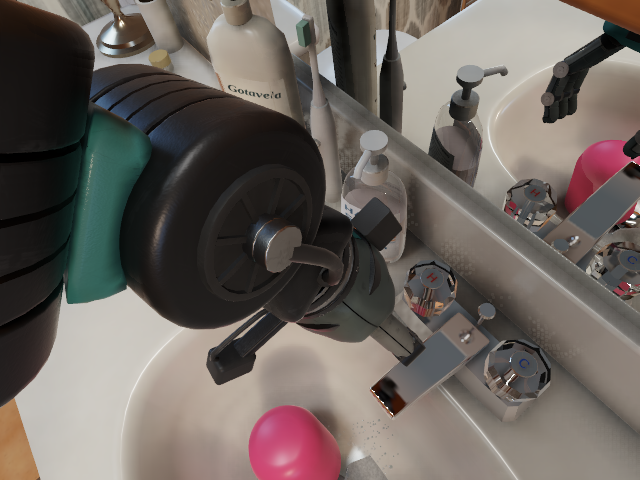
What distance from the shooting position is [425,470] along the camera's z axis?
47.1 cm

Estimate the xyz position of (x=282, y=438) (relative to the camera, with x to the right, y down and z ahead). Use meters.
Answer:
(-0.039, 0.204, 0.428)

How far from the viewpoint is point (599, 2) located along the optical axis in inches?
3.91

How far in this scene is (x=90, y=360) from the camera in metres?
0.472

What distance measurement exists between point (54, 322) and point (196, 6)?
769mm

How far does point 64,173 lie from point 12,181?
0.013 metres

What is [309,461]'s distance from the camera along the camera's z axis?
1.367 feet

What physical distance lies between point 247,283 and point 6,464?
1.564 metres

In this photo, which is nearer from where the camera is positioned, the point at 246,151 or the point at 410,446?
the point at 246,151

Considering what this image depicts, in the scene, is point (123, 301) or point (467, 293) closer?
point (467, 293)

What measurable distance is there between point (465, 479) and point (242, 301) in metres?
0.411

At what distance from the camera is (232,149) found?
10.4 cm

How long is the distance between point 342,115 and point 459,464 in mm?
398

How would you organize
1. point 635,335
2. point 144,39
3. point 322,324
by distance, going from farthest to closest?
point 144,39, point 635,335, point 322,324

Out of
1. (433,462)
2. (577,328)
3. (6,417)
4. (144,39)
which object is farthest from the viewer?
(6,417)

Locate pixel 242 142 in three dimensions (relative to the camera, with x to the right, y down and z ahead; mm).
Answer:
(-20, -25, 105)

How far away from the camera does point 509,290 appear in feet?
1.337

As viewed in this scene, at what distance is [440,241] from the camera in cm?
46.3

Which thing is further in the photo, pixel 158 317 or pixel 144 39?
pixel 144 39

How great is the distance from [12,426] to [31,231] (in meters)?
1.608

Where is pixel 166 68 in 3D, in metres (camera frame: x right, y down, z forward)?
(-0.291, -0.326, 0.790)

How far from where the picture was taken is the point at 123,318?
0.495 metres

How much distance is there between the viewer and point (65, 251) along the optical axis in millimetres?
97
